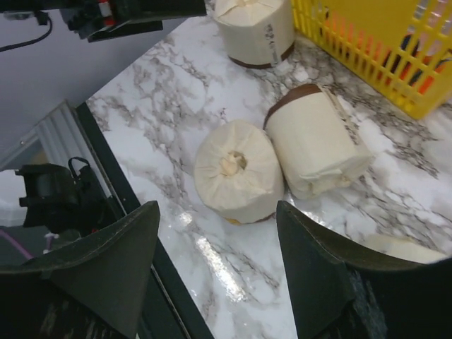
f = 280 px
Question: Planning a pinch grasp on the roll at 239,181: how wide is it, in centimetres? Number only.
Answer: 10.5

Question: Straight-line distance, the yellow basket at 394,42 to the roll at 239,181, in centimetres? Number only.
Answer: 24.0

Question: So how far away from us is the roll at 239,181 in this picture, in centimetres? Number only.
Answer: 33.0

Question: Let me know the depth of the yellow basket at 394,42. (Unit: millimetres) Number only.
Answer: 315

